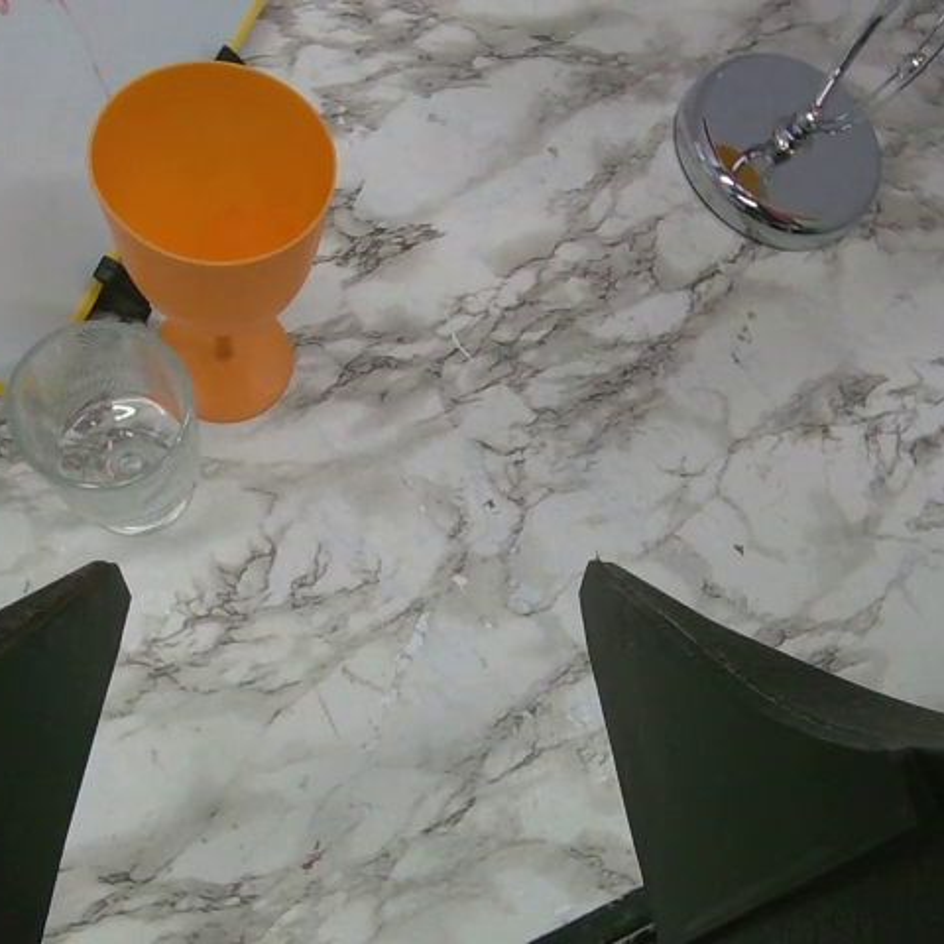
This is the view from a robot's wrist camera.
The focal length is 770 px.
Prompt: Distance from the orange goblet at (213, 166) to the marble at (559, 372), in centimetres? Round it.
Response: Roughly 24 centimetres

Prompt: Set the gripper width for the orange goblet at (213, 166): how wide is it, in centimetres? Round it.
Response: Roughly 8 centimetres

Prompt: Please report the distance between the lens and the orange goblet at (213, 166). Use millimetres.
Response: Roughly 311 millimetres

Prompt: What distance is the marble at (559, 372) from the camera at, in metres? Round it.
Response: Roughly 0.46 metres

